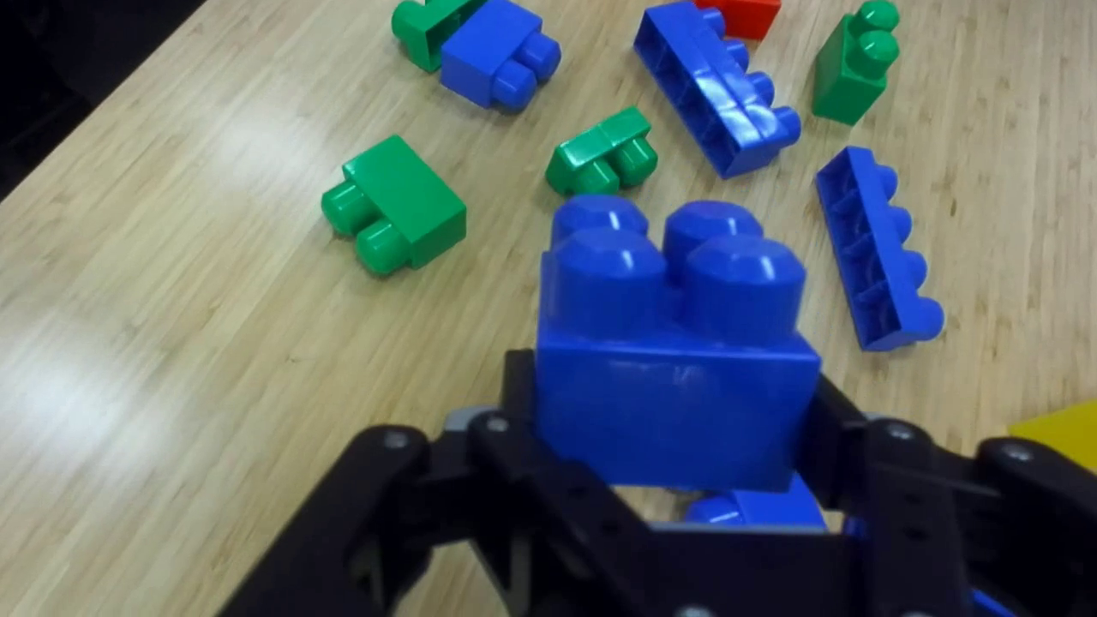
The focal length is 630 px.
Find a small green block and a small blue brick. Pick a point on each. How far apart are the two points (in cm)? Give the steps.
Small green block: pixel (859, 52), depth ~ 39.9 cm
Small blue brick: pixel (896, 318), depth ~ 34.0 cm
Offset in the image plane ~ 16.8 cm
Depth offset = 39.9 - 34.0 = 5.9 cm
Total distance = sqrt(offset in the image plane**2 + depth offset**2) = sqrt(16.8**2 + 5.9**2) = 17.8 cm
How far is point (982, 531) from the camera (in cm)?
11.5
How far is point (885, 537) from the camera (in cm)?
8.6
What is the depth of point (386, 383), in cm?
31.7
